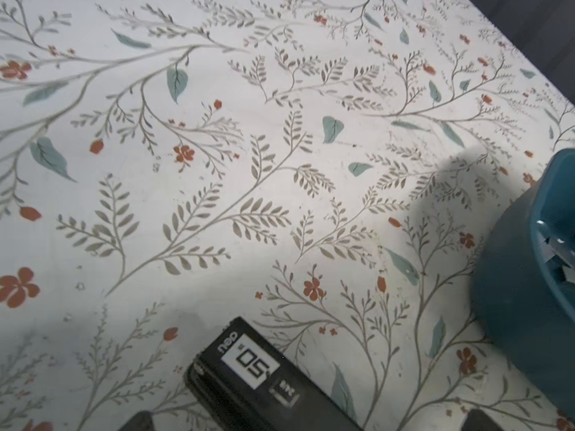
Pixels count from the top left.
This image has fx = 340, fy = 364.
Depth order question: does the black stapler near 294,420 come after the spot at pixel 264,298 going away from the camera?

No.

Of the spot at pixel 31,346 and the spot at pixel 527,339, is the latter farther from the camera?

Yes.

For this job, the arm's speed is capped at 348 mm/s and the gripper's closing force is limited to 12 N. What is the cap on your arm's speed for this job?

My arm's speed is capped at 348 mm/s.

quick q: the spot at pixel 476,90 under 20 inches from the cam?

Yes.

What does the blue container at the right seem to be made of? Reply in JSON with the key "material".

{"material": "plastic"}

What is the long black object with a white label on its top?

It looks like a black stapler.

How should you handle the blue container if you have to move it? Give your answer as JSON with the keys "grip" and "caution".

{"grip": "hold it gently by the rim or side wall", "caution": "keep it upright so that nothing inside spills out"}

